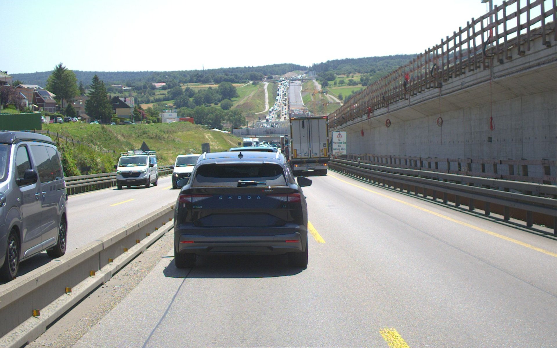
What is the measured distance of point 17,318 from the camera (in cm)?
785

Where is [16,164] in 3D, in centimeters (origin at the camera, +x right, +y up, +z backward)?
(-391, 9, -1494)

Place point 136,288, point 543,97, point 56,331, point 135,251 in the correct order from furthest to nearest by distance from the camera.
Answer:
point 543,97 → point 135,251 → point 136,288 → point 56,331

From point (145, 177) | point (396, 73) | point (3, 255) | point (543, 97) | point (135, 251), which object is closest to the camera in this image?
point (3, 255)

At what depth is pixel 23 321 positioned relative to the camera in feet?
26.2

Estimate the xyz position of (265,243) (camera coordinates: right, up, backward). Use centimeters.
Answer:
(-14, -90, -1241)

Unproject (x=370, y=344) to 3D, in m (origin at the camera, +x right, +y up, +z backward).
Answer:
(0.77, -1.43, -8.18)

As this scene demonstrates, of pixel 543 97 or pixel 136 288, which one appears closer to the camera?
pixel 136 288

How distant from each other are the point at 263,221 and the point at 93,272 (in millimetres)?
2353

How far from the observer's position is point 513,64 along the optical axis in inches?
1273

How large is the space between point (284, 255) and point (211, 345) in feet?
15.0

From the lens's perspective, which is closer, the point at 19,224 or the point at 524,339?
the point at 524,339

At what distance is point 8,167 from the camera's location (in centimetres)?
1424

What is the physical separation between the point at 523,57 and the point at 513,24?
3.59 feet

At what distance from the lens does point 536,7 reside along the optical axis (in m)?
28.5

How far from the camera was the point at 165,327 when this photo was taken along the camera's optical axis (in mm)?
8913

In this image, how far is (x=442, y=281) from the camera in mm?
12233

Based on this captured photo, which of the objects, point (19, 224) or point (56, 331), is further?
point (19, 224)

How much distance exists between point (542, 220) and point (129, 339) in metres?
14.5

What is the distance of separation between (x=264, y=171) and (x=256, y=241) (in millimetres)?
934

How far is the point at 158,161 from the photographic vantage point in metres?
58.7

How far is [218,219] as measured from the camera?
41.1ft

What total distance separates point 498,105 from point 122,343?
107ft
